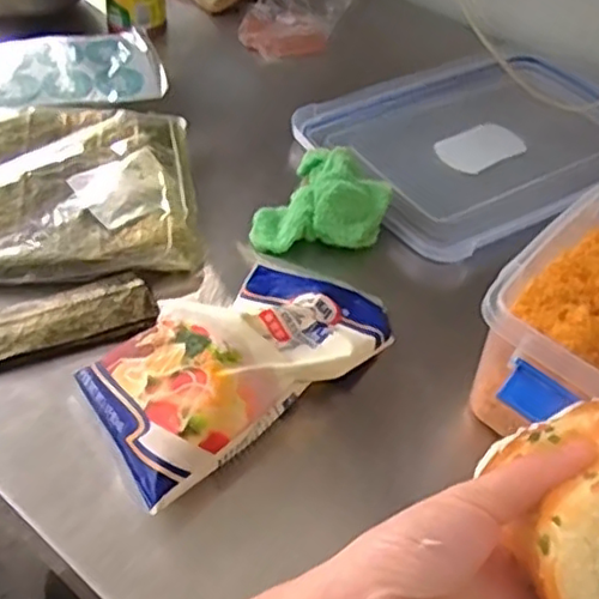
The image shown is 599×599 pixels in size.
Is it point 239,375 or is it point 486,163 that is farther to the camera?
point 486,163

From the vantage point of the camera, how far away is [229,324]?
51.4 centimetres

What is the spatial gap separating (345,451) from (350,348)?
0.244 feet

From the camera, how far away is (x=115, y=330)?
562 millimetres

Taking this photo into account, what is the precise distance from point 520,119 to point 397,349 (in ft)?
1.21

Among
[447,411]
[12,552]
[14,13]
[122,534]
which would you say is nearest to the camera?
[122,534]

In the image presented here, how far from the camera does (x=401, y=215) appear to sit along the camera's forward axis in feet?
2.28

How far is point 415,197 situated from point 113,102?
12.62 inches

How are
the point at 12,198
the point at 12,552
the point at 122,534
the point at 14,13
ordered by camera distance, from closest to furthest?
the point at 122,534 → the point at 12,198 → the point at 14,13 → the point at 12,552

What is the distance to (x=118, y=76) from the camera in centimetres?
77.1

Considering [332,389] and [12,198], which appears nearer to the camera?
[332,389]

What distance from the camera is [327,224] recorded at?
0.63 metres

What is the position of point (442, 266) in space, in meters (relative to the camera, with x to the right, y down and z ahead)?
(0.128, -0.030, 0.659)

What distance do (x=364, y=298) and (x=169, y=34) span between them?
0.56m

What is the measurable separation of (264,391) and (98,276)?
0.19m

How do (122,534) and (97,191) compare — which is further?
(97,191)

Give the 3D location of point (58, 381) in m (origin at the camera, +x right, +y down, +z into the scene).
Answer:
(-0.176, 0.060, 0.529)

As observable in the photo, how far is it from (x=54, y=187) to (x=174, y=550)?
1.112 ft

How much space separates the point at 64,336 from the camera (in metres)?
0.55

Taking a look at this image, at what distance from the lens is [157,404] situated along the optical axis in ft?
1.54

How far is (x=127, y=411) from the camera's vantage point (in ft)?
1.57

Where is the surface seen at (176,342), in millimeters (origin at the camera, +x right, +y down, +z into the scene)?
(-83, 29, 493)

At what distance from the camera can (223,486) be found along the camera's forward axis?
490 mm
